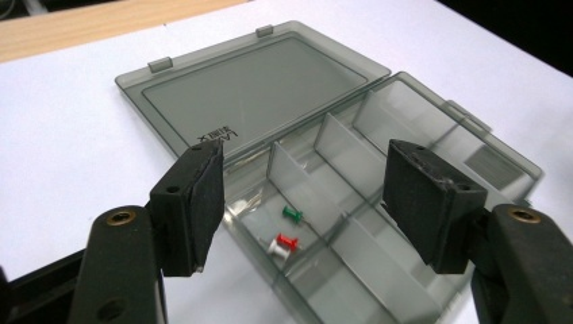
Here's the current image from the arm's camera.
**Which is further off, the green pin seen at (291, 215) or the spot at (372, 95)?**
The spot at (372, 95) is the farther one.

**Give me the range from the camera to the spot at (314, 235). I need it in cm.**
Estimated at 19 cm.

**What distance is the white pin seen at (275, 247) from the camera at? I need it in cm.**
Its depth is about 18 cm.

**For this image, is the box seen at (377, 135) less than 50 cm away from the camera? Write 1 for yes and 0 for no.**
1

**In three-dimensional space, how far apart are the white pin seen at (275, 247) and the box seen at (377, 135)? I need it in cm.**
About 13 cm apart.

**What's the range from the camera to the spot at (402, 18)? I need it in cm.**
Roughly 40 cm.

